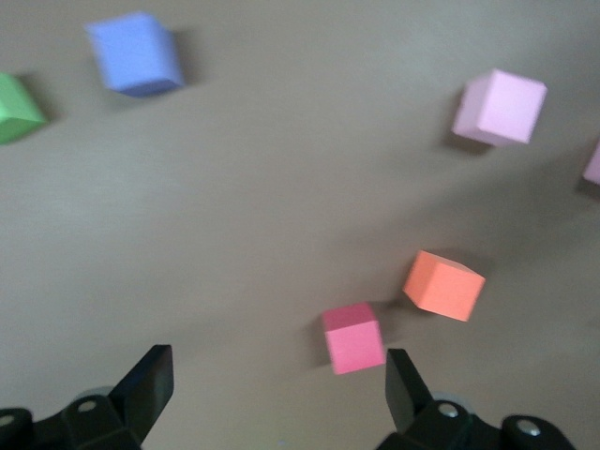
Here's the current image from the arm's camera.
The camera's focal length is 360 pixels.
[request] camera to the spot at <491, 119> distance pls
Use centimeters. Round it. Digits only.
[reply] 39
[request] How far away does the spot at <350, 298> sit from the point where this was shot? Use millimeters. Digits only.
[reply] 484
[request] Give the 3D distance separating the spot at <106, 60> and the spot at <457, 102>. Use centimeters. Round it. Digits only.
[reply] 40
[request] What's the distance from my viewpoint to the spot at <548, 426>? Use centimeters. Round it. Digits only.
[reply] 10
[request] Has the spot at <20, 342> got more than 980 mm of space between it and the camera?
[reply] No
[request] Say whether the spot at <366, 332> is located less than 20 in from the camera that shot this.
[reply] Yes
